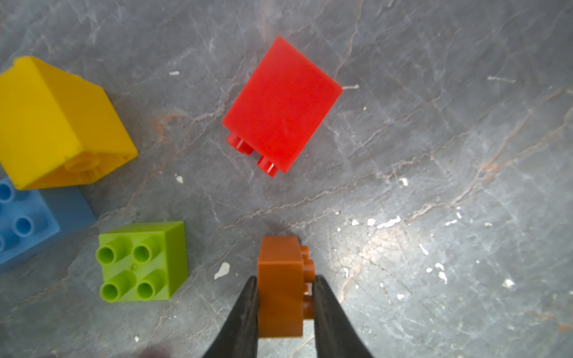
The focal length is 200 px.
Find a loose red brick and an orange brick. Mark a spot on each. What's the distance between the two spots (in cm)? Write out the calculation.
Loose red brick: pixel (282, 105), depth ≈ 7.8 cm
Orange brick: pixel (277, 257), depth ≈ 8.6 cm
Difference across the image ≈ 5.8 cm
Depth difference = 8.6 − 7.8 = 0.8 cm
Total distance = √(difference across the image² + depth difference²) = √(5.8² + 0.8²) = 5.9 cm
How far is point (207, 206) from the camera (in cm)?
11.2
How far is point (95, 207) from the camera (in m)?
0.11
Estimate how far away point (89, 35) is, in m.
0.11
